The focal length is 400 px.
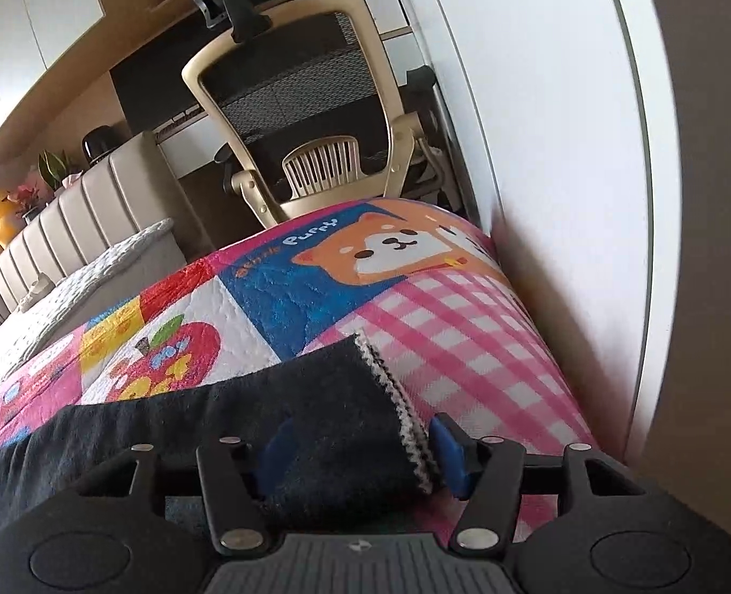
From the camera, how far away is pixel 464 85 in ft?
1.465

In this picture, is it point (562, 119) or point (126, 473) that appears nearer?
point (126, 473)

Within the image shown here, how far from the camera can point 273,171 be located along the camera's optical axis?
965 millimetres

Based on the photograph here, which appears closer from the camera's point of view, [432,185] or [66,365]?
[66,365]

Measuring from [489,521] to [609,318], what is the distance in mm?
166

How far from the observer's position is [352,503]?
117mm

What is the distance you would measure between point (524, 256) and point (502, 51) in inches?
9.50

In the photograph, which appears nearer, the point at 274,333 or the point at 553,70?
the point at 553,70

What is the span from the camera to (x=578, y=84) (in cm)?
13.5

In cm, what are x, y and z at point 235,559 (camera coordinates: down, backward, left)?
(4.0, -4.9, 2.0)

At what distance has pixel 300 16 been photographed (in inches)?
26.09

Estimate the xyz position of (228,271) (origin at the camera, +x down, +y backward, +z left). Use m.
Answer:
(-0.027, -0.389, 0.137)

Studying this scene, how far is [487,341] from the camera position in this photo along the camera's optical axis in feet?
0.689

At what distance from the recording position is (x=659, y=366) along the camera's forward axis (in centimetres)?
12.6

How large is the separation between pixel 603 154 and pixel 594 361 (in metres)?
0.139

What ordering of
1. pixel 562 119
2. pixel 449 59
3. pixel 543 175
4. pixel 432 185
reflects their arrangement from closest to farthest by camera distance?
pixel 562 119 < pixel 543 175 < pixel 449 59 < pixel 432 185

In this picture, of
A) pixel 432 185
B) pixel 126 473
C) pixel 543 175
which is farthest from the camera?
pixel 432 185

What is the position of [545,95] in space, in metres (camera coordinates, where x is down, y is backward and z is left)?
(-0.112, -0.185, -0.098)

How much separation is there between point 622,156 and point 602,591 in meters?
0.141

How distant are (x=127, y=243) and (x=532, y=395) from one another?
1.291 m

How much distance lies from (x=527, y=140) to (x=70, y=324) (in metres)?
0.975

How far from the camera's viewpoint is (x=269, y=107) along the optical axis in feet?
2.843

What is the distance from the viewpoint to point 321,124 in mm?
895
